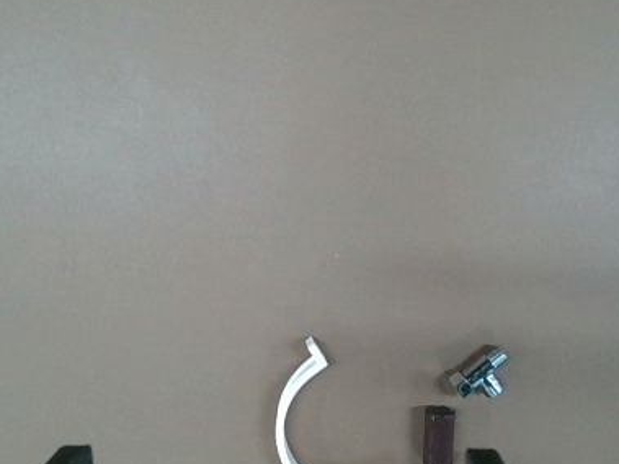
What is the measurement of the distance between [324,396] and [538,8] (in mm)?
424

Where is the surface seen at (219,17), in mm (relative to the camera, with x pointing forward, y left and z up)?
(592, 83, 199)

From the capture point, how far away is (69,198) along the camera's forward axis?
0.600 m

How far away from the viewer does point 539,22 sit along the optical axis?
0.600 meters

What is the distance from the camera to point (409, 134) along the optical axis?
0.604 m

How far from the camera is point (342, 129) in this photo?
0.602 meters

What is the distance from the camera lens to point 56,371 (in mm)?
610

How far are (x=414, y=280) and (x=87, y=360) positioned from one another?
325 millimetres

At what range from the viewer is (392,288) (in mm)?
613

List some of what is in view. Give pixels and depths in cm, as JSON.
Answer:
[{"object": "white clip", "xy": [285, 425], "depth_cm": 61.8}]

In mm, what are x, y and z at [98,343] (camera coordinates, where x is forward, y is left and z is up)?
(609, 203, -108)

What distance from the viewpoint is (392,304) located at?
0.614m

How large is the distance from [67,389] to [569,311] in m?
0.496

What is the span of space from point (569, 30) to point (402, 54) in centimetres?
16.2

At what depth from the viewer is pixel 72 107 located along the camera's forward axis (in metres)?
0.594
